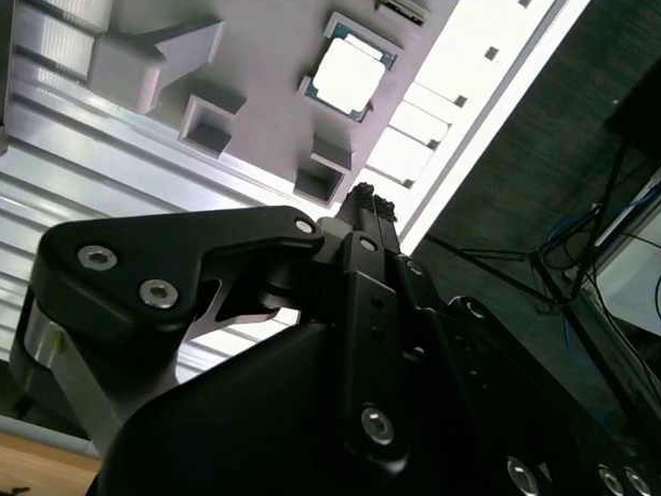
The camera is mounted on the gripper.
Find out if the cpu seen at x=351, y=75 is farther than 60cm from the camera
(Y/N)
N
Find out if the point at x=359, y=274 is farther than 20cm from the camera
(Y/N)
N
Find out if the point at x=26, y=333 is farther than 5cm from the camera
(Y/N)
Y
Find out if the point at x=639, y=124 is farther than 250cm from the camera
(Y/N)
N
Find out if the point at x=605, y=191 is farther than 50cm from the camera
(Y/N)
Y
